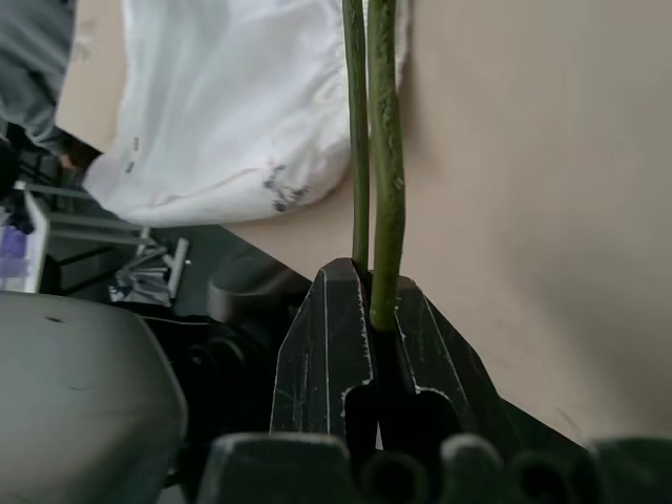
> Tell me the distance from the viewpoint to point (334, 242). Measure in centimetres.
20.9 cm
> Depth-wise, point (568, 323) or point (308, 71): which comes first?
point (568, 323)
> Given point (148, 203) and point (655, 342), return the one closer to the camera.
point (655, 342)
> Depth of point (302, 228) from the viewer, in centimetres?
22.6 cm
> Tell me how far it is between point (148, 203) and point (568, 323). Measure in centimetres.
31.1 cm
